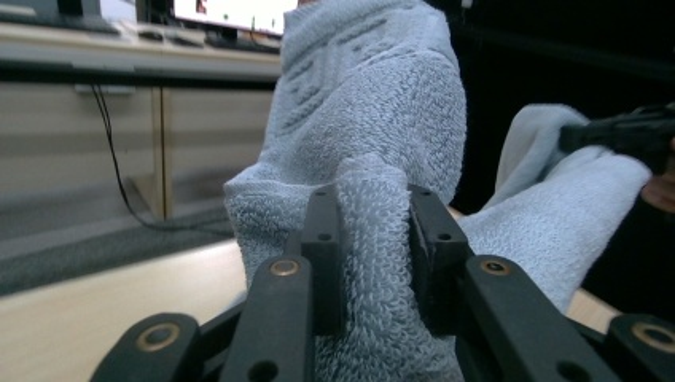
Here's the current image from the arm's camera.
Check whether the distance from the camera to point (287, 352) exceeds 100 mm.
No.
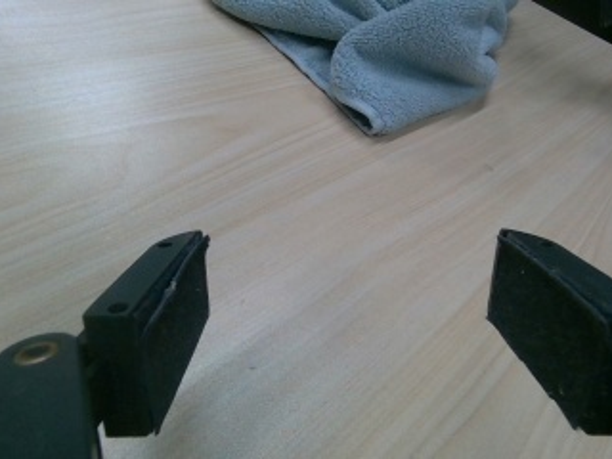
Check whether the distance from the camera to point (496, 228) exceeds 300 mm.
No.
